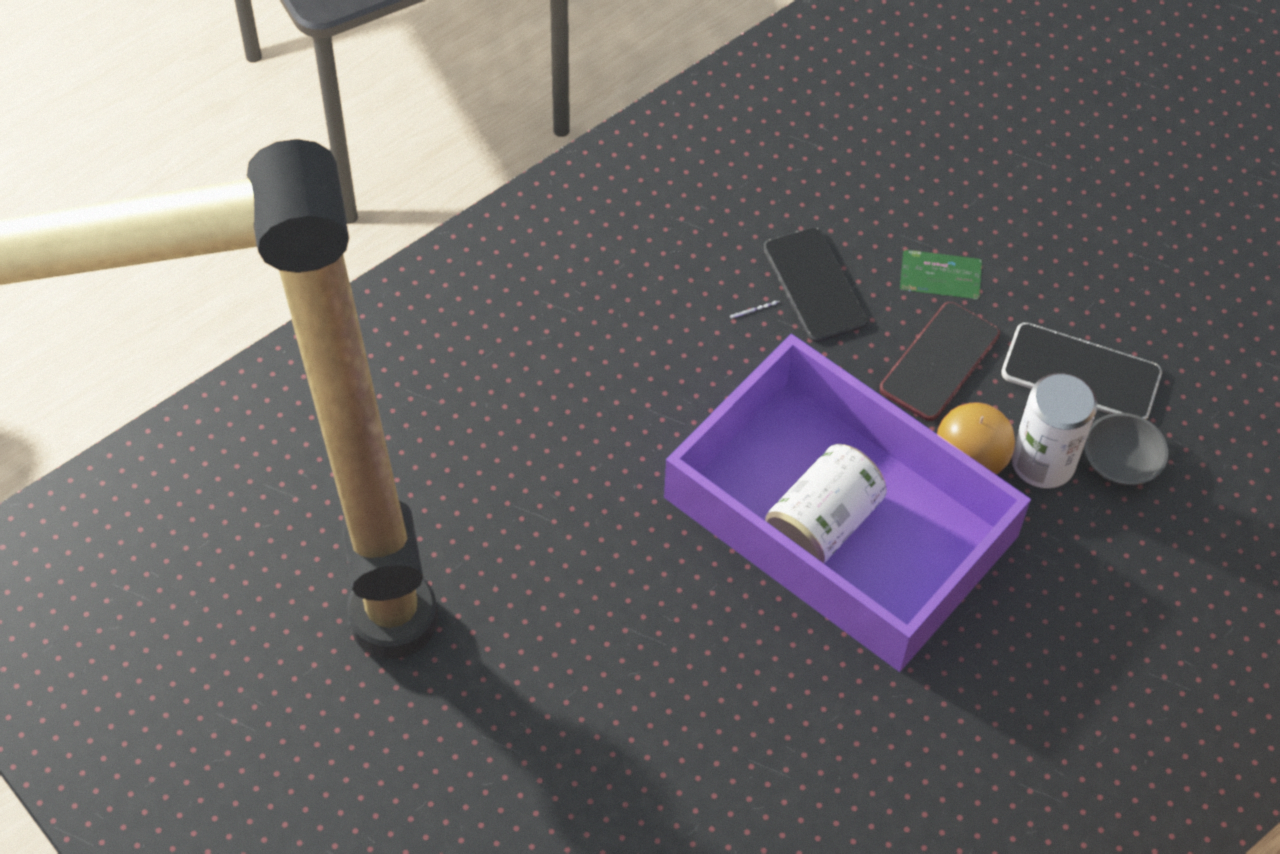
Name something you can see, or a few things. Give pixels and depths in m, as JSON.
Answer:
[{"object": "phone", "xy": [1086, 361], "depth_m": 2.327}, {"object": "bowl", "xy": [1126, 449], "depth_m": 2.274}]

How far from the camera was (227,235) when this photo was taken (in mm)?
1592

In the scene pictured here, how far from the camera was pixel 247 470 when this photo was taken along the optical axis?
2.25m

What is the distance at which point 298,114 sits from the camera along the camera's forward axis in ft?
11.79

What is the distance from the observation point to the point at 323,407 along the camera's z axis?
5.853ft

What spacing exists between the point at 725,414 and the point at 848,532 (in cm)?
17.2

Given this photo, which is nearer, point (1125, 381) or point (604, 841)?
point (604, 841)

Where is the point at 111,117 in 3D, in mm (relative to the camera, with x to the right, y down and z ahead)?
(-863, -506, 3584)

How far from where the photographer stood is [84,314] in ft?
11.07

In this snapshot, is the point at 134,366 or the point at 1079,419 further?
the point at 134,366

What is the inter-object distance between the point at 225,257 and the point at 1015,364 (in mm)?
1543

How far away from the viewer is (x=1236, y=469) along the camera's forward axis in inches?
89.31

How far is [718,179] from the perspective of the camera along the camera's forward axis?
8.065 ft

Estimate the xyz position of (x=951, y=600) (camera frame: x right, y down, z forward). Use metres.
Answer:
(0.303, 0.169, 2.136)

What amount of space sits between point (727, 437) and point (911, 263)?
315 mm

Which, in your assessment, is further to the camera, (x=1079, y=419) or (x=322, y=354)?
(x=1079, y=419)

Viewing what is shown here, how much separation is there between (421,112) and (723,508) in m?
1.62

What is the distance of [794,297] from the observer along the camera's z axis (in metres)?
2.36
